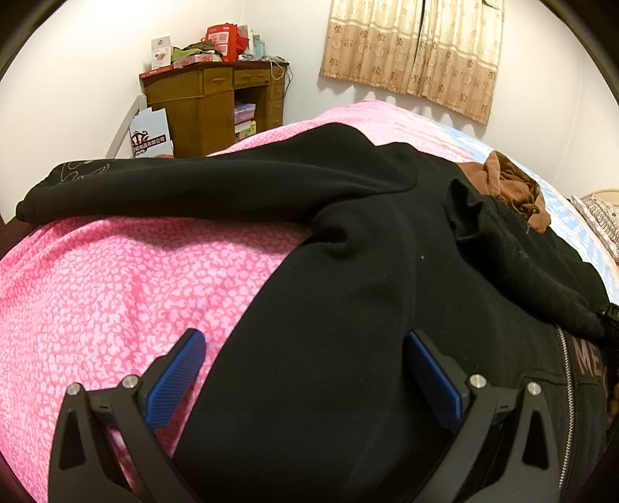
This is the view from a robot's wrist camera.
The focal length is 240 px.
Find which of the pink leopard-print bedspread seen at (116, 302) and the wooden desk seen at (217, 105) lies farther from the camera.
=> the wooden desk
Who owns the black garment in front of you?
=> I can't tell from the photo.
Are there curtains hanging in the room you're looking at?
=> Yes, patterned curtains hang on the far wall.
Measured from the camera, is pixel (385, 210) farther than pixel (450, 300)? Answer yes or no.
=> yes
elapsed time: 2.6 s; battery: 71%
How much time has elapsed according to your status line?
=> 2.6 s
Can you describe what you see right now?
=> A black zip-up garment is spread over a bed with a pink patterned cover, with my gripper fingers in front and a wooden desk and patterned curtains in the background.
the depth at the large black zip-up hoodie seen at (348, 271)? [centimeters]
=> 10.7 centimetres
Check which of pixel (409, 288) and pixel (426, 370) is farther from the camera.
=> pixel (409, 288)
